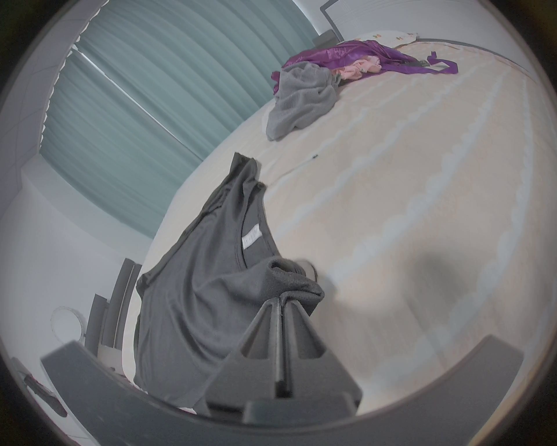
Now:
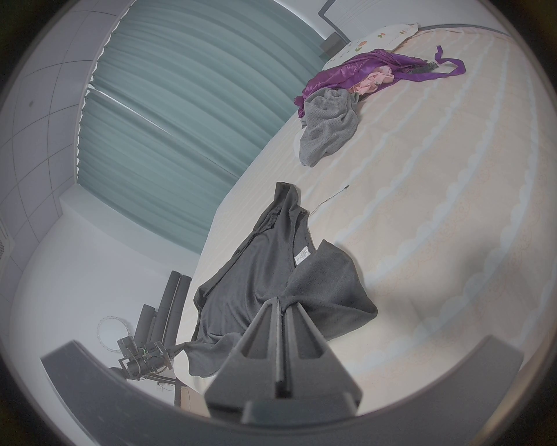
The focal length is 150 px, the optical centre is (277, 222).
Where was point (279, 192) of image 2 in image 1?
[236, 165]
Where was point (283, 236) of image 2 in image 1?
[233, 214]
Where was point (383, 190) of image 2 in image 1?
[361, 158]
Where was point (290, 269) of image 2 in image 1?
[235, 253]
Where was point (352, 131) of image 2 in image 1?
[328, 107]
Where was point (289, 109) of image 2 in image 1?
[267, 96]
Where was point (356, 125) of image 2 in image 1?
[334, 102]
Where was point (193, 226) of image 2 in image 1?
[151, 210]
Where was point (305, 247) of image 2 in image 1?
[256, 226]
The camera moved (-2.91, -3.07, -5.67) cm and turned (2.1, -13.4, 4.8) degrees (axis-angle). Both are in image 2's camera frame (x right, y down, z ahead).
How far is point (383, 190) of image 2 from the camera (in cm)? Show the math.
Same point in image 1: (361, 158)
Lens distortion: too large to triangulate
Depth ≈ 18.3 cm
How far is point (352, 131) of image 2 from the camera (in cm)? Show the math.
Same point in image 1: (328, 107)
Lens distortion: too large to triangulate
Depth ≈ 29.1 cm
